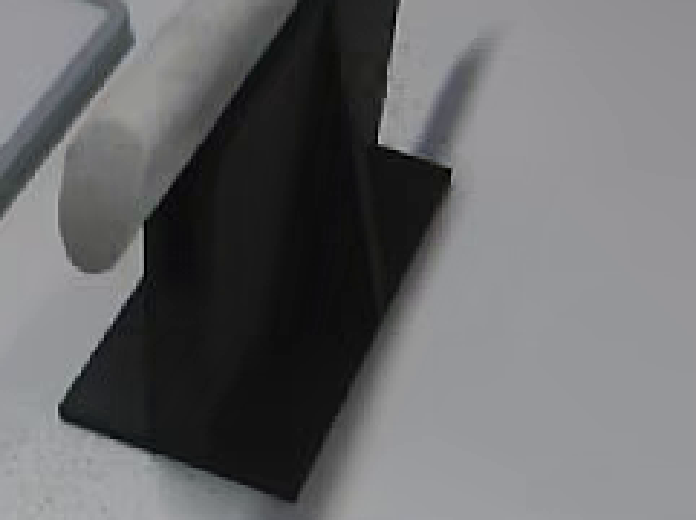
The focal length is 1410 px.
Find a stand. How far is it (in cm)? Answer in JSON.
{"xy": [267, 267], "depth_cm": 40.1}
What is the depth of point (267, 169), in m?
0.365
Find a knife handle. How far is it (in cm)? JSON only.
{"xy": [183, 93], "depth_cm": 30.2}
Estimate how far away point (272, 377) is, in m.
0.434
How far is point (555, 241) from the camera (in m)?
0.487
